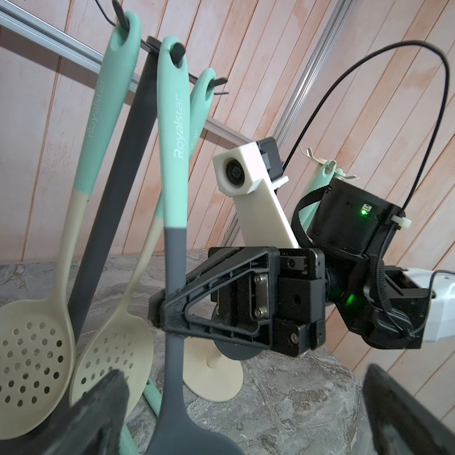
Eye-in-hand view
Q: Based on the wrist camera image, which vertical direction must the end effector shift to point directly at the mint-green handle located at (124, 43)?
[A] up
[B] down
A
Compute the lateral displacement of the mint-green handle located at (124, 43) from the center of the fingertips.
[A] left 0.069 m
[B] right 0.069 m
A
What about the teal handle located at (172, 86), within 0.11 m of the jaw tips?
[A] No
[B] Yes
A
what's the forward distance to the mint-green handle located at (124, 43) from the fingertips along the gripper's axis
[A] 0.444 m
[B] 0.884 m
[C] 0.223 m
[D] 0.112 m
D
